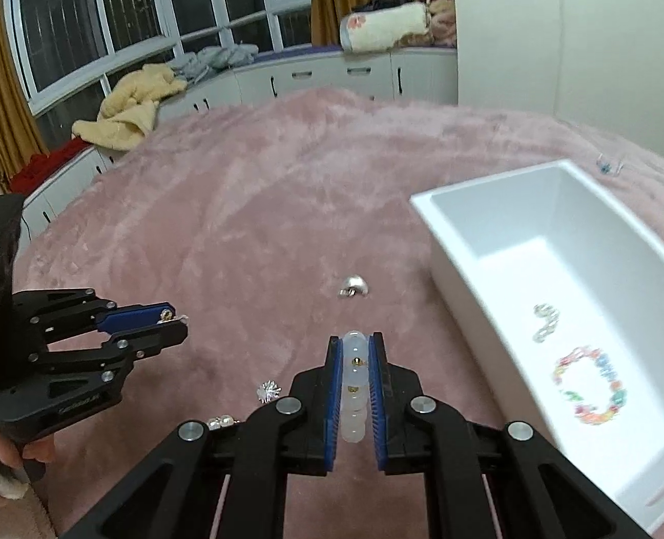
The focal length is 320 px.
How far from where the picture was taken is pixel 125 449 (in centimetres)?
20.6

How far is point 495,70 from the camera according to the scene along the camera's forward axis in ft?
2.821

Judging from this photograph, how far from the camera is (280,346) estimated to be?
0.903ft

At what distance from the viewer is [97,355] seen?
138 mm

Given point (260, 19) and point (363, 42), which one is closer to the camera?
point (363, 42)

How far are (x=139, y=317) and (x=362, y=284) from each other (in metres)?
0.203

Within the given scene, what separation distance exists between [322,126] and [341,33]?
1120 mm

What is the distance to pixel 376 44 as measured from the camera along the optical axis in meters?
1.223

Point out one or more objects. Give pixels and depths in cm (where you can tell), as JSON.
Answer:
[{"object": "white box", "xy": [491, 282]}, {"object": "multicoloured bead bracelet", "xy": [590, 387]}, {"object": "spiky silver ornament", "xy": [269, 389], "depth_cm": 24.8}]

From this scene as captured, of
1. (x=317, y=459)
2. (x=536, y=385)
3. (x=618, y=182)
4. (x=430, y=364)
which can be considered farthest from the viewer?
(x=618, y=182)

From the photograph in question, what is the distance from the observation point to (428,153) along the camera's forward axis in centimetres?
45.9

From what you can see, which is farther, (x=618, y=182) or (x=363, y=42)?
(x=363, y=42)

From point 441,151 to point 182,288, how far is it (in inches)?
16.69

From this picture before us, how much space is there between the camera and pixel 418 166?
1.432 ft

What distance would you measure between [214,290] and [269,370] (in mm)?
108

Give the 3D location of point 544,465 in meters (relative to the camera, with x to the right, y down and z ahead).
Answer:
(0.047, 0.045, 0.049)

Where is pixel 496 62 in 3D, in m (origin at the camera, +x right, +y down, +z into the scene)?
(0.576, -0.749, 0.833)

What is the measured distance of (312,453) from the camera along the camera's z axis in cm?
6.7
